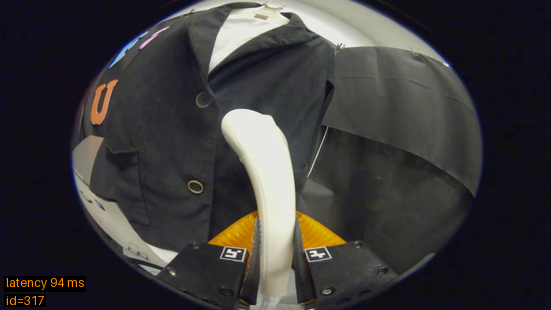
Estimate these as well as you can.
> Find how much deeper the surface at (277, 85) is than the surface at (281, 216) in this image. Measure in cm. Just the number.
6.8
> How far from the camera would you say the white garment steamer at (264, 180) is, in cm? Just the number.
11.5
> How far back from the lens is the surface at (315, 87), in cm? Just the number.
20.7
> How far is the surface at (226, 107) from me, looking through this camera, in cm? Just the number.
15.2
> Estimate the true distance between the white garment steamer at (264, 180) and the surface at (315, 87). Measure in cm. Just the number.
19.9
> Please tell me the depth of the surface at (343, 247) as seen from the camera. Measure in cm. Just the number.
6.1
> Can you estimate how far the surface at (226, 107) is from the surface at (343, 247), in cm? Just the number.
19.4
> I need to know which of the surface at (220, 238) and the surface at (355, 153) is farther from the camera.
surface at (355, 153)
